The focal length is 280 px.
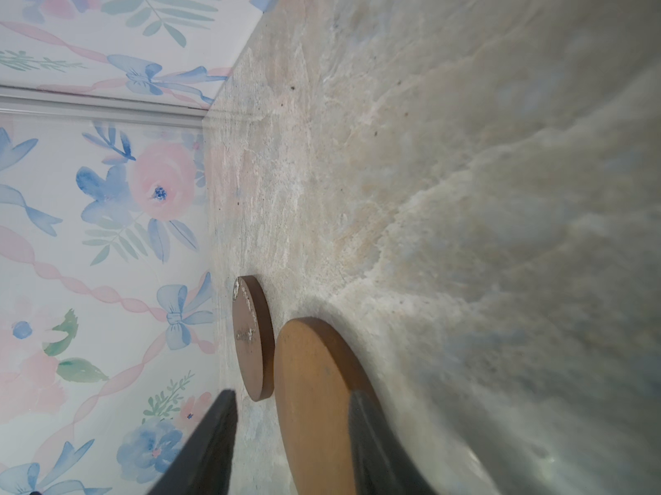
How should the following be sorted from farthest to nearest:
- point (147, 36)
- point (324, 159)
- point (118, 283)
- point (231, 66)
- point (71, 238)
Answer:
point (118, 283)
point (71, 238)
point (231, 66)
point (147, 36)
point (324, 159)

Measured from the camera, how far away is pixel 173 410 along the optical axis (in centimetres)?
59.8

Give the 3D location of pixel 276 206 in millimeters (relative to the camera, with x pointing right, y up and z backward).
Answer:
(-41, 28, -198)

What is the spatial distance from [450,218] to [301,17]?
13.4cm

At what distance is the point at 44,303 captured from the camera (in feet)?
1.438

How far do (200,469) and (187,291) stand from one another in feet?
1.945

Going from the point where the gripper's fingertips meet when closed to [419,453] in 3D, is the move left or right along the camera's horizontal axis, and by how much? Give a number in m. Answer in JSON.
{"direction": "right", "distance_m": 0.044}

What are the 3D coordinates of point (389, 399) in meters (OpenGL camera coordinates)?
(0.022, -0.055, -0.111)

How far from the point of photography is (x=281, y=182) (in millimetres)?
186

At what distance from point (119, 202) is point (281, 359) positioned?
0.508 m

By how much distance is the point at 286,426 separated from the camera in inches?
7.01

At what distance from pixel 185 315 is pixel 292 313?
505 mm

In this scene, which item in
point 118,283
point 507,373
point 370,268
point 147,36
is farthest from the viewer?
point 118,283

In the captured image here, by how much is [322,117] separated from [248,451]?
37.3 cm

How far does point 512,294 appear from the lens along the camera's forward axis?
0.073 metres

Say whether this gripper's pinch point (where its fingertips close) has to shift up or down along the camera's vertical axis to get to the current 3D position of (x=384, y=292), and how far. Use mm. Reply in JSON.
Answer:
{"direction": "up", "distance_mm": 35}

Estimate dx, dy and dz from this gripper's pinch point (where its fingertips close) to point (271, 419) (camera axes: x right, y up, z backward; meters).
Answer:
(-0.040, -0.095, -0.152)

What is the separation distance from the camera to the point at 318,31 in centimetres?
13.5

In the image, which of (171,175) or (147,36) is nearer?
(147,36)

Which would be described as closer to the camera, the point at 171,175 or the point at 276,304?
the point at 276,304

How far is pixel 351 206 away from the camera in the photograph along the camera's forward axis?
0.403ft

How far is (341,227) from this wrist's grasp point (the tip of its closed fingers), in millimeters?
73

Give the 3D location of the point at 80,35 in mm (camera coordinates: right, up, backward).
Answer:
(-261, 210, -256)

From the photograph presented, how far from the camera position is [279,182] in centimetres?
18.9

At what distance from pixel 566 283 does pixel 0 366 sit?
74.6 cm

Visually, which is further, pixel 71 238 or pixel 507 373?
pixel 71 238

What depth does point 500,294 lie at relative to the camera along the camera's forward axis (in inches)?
2.96
